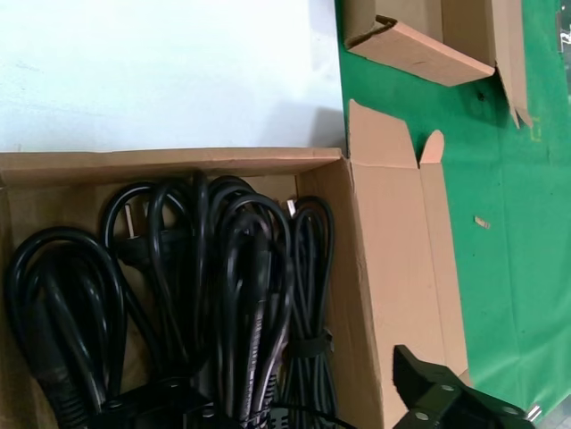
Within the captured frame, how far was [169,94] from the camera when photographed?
0.701ft

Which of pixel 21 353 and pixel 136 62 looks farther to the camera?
pixel 136 62

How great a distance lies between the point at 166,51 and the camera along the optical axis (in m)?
0.213

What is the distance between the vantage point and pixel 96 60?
0.191m

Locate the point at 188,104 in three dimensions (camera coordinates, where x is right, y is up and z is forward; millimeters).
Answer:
(-62, 71, 220)

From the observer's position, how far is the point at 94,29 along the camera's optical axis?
0.627ft

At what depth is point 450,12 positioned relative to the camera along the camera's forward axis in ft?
1.343

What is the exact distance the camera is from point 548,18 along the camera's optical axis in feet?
1.969

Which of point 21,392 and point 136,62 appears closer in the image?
point 21,392

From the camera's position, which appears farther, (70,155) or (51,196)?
(51,196)

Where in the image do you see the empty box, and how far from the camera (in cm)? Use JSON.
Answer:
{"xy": [419, 46], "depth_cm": 30.4}

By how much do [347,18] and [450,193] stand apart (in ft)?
0.738

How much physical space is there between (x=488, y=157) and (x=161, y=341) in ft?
1.500

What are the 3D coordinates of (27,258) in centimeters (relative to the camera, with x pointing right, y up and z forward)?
(-11.8, -1.9, 15.7)

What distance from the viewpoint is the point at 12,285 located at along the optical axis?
15.2 centimetres

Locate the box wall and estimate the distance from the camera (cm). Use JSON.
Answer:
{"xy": [366, 296], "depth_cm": 23.4}

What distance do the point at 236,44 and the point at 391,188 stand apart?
0.604 ft

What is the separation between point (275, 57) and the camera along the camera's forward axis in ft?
0.854

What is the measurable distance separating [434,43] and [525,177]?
0.325 meters

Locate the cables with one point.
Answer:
[224,296]
